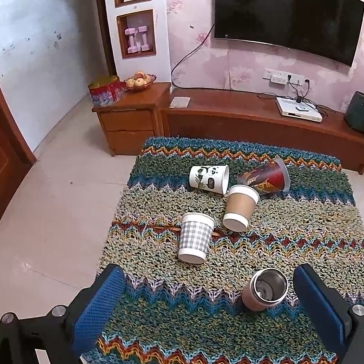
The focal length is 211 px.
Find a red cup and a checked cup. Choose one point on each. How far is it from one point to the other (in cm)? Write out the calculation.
Red cup: pixel (265, 182), depth ~ 47.4 cm
Checked cup: pixel (194, 237), depth ~ 39.0 cm
Difference across the image ~ 19.6 cm
Depth difference = 47.4 - 39.0 = 8.4 cm
Distance = sqrt(difference across the image**2 + depth difference**2) = sqrt(19.6**2 + 8.4**2) = 21.3 cm
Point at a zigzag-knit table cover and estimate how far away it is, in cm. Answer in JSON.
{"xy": [192, 327], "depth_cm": 34.6}
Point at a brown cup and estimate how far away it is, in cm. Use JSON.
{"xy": [239, 208], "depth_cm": 42.6}
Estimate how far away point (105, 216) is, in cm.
124.2
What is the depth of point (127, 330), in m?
0.336
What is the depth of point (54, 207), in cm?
127.0
